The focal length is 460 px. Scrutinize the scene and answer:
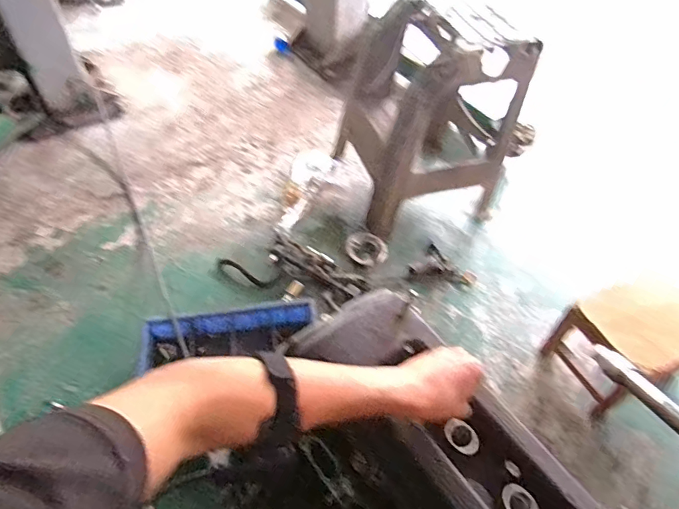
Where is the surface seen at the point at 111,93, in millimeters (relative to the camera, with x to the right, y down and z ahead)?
(-996, -700, 1989)

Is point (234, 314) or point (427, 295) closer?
point (234, 314)

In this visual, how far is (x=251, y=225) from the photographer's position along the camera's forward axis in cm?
156.1

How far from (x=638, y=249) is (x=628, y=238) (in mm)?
70

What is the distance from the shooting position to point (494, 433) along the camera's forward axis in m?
0.540

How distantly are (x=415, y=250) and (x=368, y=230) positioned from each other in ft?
0.607

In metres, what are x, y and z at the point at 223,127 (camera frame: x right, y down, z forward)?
(-0.502, -0.550, 1.975)

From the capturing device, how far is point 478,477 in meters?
0.520

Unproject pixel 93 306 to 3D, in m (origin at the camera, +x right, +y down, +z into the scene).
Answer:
(-0.738, 0.155, 1.376)

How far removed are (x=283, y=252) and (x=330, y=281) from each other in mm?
183

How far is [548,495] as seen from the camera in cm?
51.6

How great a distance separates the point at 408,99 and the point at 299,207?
0.569 m

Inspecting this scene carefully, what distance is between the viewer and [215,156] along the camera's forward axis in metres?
1.786

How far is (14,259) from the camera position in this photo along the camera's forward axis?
146.3 cm

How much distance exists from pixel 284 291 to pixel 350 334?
32.33 inches

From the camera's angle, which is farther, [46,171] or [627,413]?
[46,171]

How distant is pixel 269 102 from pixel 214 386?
1.954 m

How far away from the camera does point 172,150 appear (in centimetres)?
176.9

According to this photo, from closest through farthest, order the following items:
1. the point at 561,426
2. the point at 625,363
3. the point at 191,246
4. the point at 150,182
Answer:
the point at 625,363 < the point at 561,426 < the point at 191,246 < the point at 150,182

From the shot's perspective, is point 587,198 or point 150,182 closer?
point 150,182

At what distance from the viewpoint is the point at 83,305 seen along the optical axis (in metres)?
1.368

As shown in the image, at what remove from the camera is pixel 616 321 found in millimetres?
1143

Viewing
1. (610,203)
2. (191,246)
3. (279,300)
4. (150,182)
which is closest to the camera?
(279,300)
